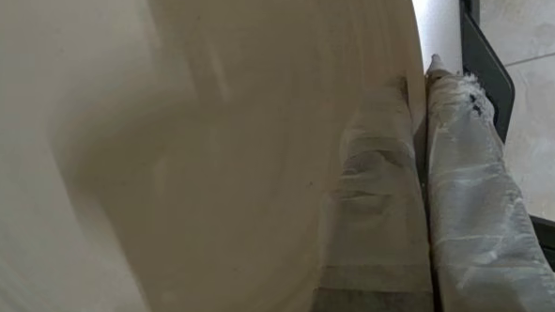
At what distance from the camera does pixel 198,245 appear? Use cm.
20.2 centimeters

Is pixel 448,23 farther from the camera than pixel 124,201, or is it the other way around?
pixel 448,23

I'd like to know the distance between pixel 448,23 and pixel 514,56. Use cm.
23.2 centimeters

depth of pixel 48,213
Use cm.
21.9 centimeters

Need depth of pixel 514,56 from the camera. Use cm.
77.8 centimeters

